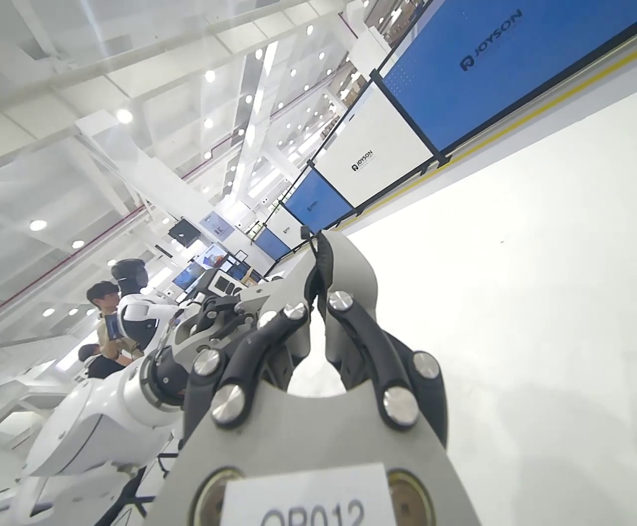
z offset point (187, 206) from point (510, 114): 9.8 feet
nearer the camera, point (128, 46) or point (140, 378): point (140, 378)
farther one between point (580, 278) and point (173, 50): point (173, 50)
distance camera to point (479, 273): 0.9 feet
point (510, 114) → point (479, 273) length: 7.8 feet
